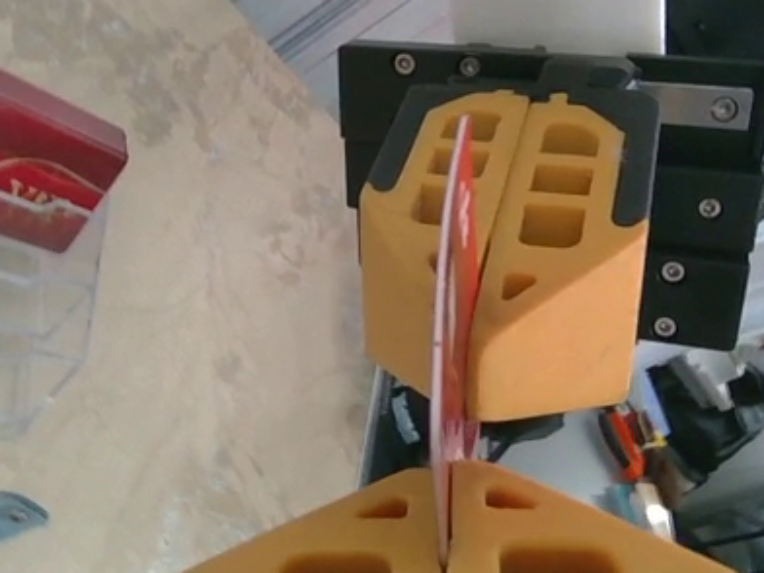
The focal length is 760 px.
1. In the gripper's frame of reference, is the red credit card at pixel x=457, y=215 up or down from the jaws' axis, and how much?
up 3.2 cm
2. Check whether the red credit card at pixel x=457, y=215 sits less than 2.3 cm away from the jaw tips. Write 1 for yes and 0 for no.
0
